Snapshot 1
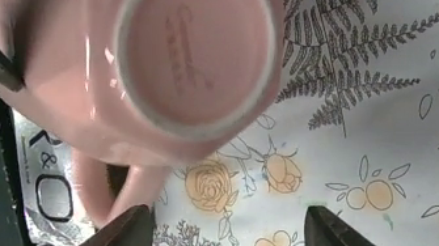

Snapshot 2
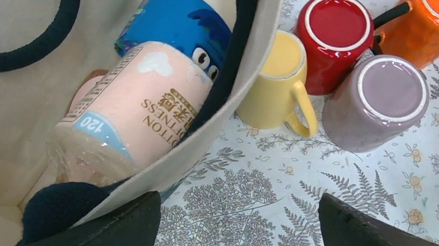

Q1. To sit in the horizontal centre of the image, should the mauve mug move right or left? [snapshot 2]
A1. left

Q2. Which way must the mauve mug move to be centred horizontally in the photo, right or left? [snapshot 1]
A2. right

